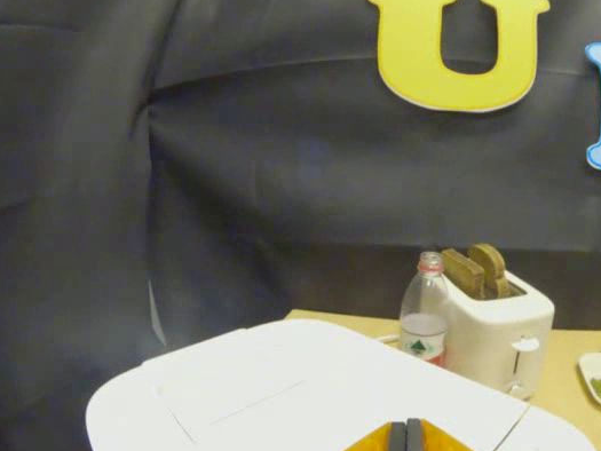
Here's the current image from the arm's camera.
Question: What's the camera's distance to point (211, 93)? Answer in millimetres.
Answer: 759 millimetres

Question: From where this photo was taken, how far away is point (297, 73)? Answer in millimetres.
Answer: 680 millimetres

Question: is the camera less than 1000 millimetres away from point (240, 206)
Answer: yes

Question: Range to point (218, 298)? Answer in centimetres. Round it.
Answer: 84 centimetres

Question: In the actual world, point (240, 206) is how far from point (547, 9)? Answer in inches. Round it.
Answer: 30 inches

